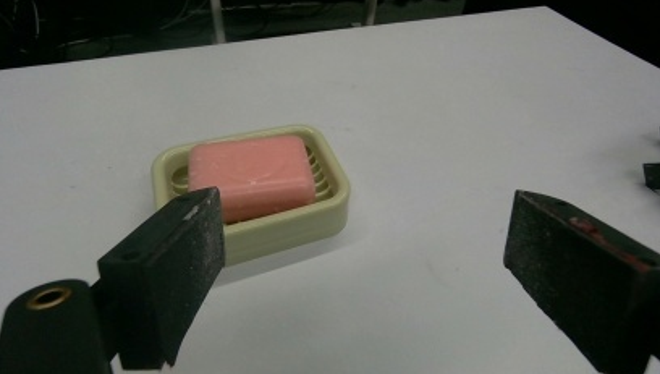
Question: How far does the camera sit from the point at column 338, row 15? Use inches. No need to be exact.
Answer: 78 in

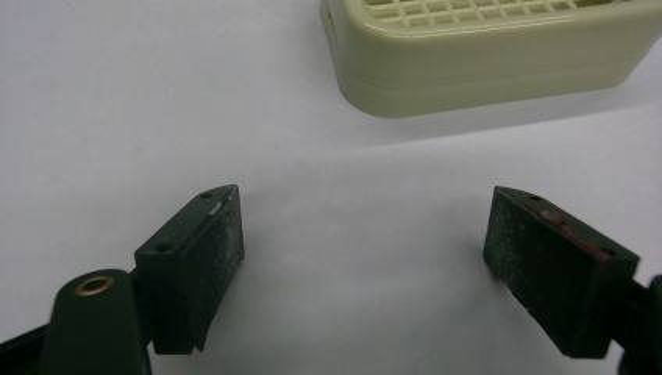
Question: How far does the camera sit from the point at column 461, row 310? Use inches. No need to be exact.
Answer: 4 in

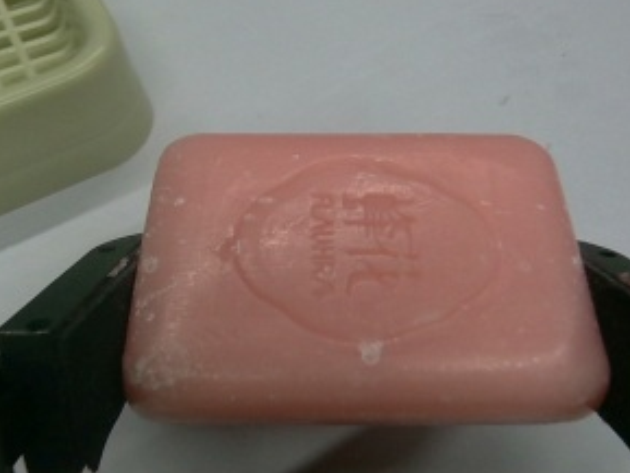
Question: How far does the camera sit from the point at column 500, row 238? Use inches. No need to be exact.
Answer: 3 in

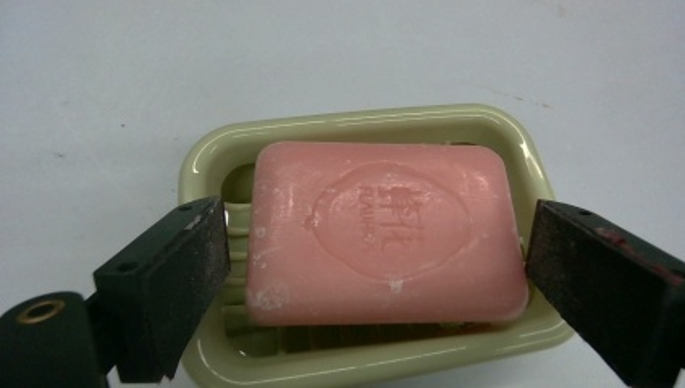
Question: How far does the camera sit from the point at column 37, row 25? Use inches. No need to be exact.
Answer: 7 in

